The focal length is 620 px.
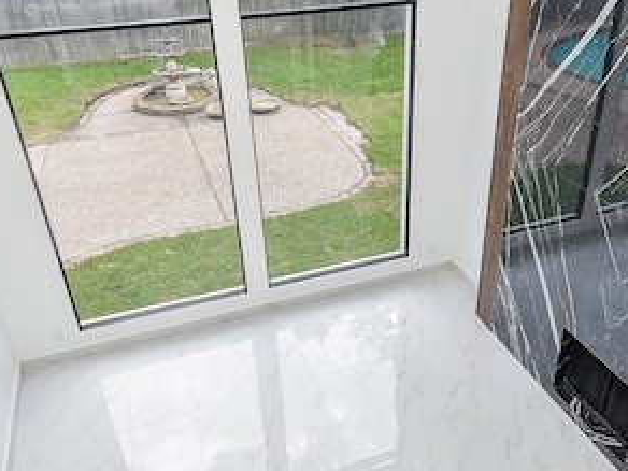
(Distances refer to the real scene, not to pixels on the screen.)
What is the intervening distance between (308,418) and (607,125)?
2665 millimetres

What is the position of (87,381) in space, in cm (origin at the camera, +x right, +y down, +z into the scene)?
(-166, 108, 469)

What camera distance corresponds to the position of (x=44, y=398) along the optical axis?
180 inches

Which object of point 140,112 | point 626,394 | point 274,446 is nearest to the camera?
point 626,394

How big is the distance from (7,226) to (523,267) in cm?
355

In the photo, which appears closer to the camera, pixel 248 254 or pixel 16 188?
pixel 16 188

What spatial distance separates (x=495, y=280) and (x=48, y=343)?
345 centimetres

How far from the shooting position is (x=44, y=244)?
4.44 m

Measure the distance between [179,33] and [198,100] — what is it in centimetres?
52

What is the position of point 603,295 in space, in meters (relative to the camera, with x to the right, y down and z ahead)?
(1.70, 0.35, 3.50)

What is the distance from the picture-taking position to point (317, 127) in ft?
18.2

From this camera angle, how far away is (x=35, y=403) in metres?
4.54

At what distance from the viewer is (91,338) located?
16.2 ft

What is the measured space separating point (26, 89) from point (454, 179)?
3.27 metres

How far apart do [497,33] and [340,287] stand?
2.46 meters

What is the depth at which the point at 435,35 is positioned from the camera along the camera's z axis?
4525mm

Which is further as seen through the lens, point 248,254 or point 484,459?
point 248,254

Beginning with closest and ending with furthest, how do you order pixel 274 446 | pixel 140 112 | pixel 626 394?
pixel 626 394, pixel 274 446, pixel 140 112

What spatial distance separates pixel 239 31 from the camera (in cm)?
413

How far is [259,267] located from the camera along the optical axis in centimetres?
507

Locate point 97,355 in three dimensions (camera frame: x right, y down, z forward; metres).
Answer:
(-1.67, 0.94, 4.94)

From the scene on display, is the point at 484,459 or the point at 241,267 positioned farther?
the point at 241,267

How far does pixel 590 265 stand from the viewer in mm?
3562
